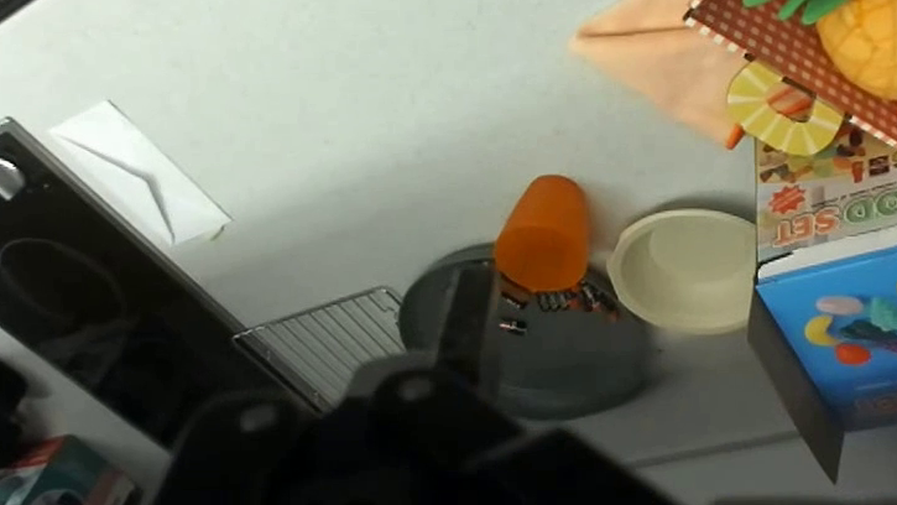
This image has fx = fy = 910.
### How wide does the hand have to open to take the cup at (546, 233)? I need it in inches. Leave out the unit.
3.0

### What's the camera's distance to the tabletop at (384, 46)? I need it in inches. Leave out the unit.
29.3

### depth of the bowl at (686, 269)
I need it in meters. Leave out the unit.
0.839

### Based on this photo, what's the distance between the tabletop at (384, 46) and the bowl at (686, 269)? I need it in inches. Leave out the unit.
13.3

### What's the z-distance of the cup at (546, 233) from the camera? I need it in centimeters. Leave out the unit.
74.4

